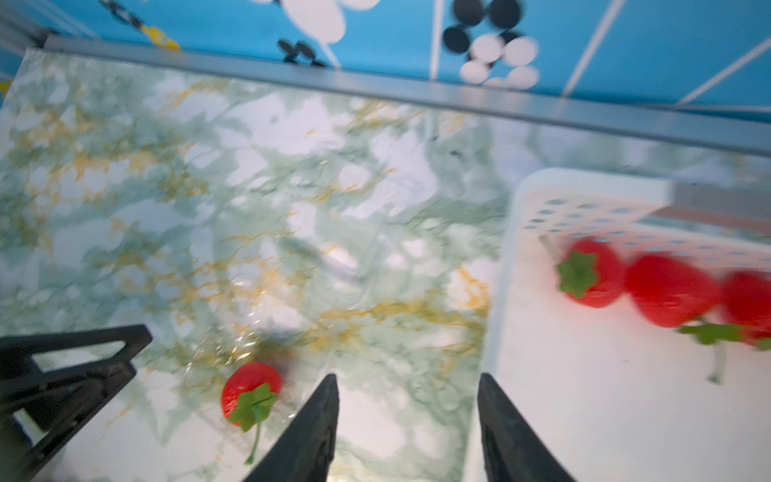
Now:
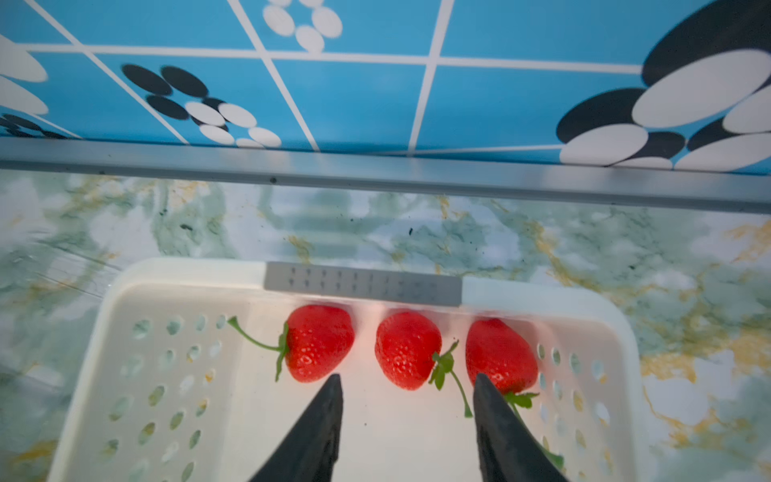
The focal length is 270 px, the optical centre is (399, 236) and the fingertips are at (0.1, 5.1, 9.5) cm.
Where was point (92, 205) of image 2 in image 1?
[372, 125]
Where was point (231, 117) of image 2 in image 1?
[510, 53]
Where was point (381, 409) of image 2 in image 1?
[637, 346]
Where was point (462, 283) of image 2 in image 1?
out of view
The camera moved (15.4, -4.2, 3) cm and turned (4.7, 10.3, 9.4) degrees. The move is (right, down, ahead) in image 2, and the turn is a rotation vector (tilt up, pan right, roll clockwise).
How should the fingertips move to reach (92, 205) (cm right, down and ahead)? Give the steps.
Same point in image 1: (372, 125)
Lens distortion: small
Without the rotation = (372, 125) rotated by (-4.7, -10.3, -9.4) degrees = (307, 156)
Parallax in x = 307 - 92 = 215 px
Pixels from centre = 307 - 399 = -92 px
Depth = (focal length * move right - pixels from centre * move ahead) / parallax = (270 * 15.4 - (-92) * 3) / 215 = (4158 - (-276)) / 215 = 4434 / 215 = 20.6 cm
Right of the camera: about -23.5 cm
Down from the camera: about -2.2 cm
From the fingertips = (right, down, depth) - fingertips = (-23.5, -2.2, 20.6) - (0.1, 5.1, 9.5) = (-23.6, -7.3, 11.1) cm
Between the fingers? no
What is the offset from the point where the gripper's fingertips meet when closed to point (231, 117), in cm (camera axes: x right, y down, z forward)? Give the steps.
Same point in image 1: (510, 53)
Lens distortion: small
Without the rotation = (510, 53) rotated by (-4.7, -10.3, -9.4) degrees = (427, 81)
Parallax in x = 427 - 231 = 196 px
Pixels from centre = 427 - 399 = 28 px
Depth = (focal length * move right - pixels from centre * move ahead) / parallax = (270 * 15.4 - 28 * 3) / 196 = (4158 - 84) / 196 = 4074 / 196 = 20.8 cm
Right of the camera: about -13.1 cm
Down from the camera: about -8.6 cm
From the fingertips = (right, down, depth) - fingertips = (-13.1, -8.6, 20.8) - (0.1, 5.1, 9.5) = (-13.2, -13.7, 11.3) cm
Between the fingers? no
